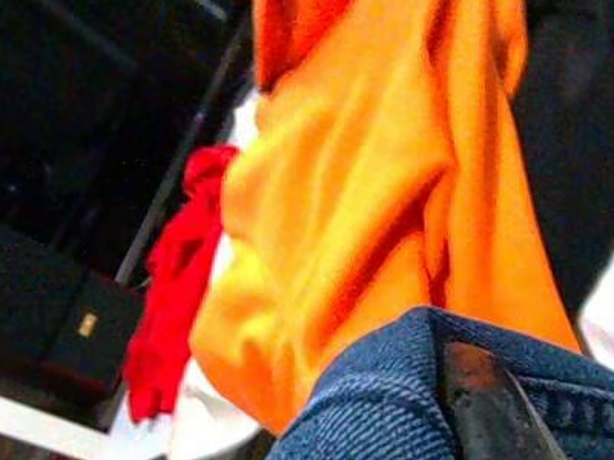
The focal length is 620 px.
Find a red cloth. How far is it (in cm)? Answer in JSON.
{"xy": [181, 255], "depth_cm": 65.5}
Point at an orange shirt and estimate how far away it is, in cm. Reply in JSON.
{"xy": [376, 201], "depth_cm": 23.4}
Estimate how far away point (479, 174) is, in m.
0.22
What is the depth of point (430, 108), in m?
0.22
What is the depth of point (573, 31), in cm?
21.6
